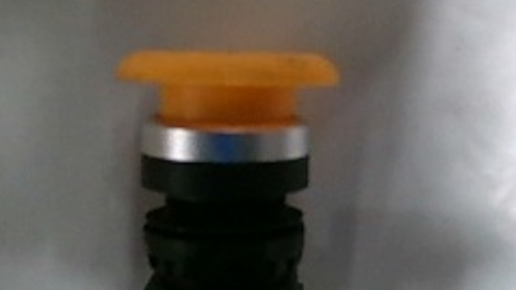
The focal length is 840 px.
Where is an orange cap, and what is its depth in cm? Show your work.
Pixel: (209, 89)
Opposite edges: (227, 53), (227, 126)
Apparent span = 126 - 53 = 73 px
Real span: about 1.2 cm
Distance from the camera = focal length * real span / apparent span = 840 * 1.2 / 73 = 13.8 cm
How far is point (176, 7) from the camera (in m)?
0.168
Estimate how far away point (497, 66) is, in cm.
16.2
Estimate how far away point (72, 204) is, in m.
0.172
